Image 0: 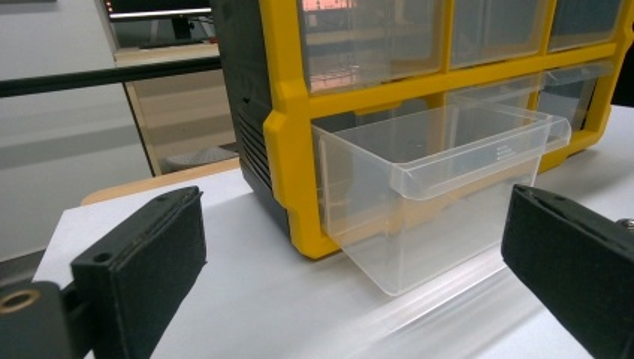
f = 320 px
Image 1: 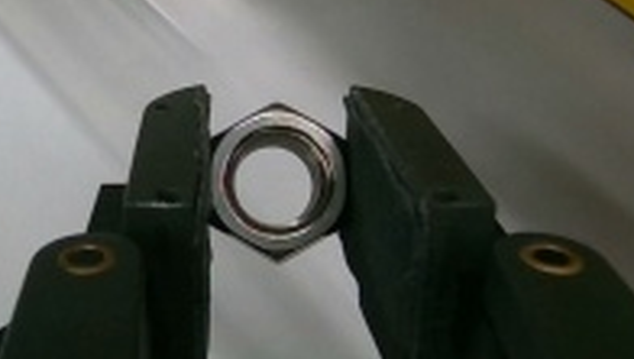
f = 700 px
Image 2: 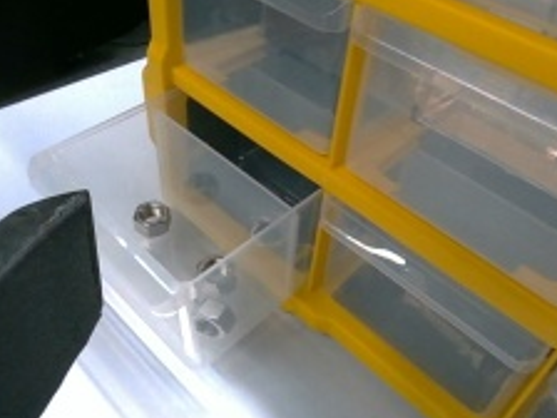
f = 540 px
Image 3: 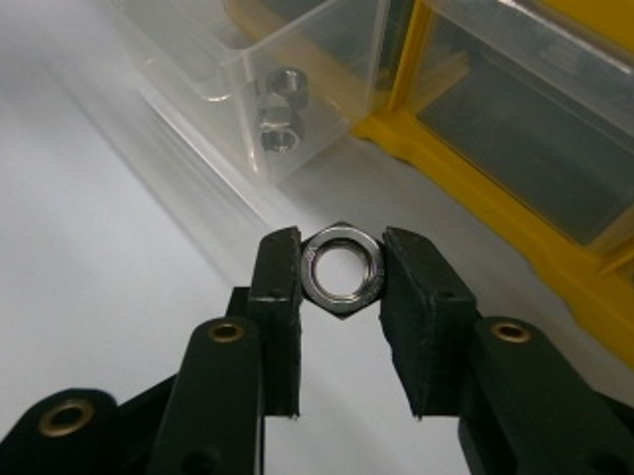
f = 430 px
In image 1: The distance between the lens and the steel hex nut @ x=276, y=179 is 16.2 centimeters.
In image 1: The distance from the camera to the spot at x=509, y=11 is 18.0 centimeters.
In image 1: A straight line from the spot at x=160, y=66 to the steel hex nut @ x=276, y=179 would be 4.1 centimeters long.
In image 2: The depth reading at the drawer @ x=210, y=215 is 33.3 centimeters.
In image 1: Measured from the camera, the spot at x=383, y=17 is 17.8 centimeters away.
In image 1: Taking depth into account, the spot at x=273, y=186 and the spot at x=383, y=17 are 5.2 centimeters apart.
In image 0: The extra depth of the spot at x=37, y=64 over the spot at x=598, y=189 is 71.4 centimeters.
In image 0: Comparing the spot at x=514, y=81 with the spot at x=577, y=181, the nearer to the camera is the spot at x=514, y=81.
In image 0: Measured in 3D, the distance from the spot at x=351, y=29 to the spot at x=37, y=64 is 125.0 centimeters.
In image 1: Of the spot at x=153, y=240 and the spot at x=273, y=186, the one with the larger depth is the spot at x=273, y=186.
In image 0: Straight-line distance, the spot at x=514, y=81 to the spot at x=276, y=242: 24.6 centimeters.
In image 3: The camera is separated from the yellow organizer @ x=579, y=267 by 18.4 centimeters.
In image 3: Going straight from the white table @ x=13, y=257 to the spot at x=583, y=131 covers 25.3 centimeters.
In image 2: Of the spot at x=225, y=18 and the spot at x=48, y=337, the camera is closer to the spot at x=48, y=337.
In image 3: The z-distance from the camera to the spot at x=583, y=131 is 15.9 centimeters.
